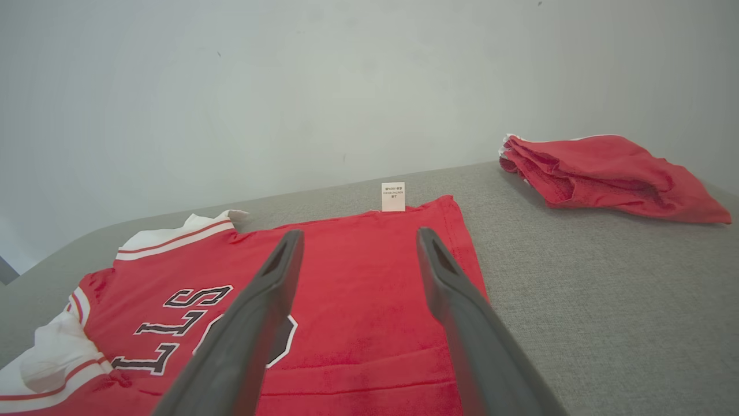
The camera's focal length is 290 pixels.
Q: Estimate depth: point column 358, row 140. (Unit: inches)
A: 23.3 in
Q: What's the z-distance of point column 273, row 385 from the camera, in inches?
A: 7.1 in
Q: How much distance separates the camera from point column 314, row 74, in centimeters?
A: 53.8 cm
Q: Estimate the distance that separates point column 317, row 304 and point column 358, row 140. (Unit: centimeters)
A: 43.7 cm
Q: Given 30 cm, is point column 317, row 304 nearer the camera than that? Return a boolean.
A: true
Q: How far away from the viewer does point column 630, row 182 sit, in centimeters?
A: 24.9 cm
